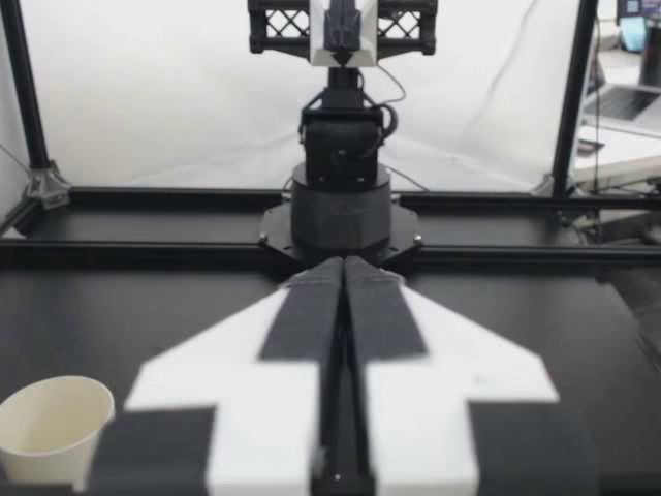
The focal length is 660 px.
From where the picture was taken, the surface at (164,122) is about 852 mm away.
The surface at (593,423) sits 530 mm from the camera.
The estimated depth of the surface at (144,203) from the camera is 824 mm.
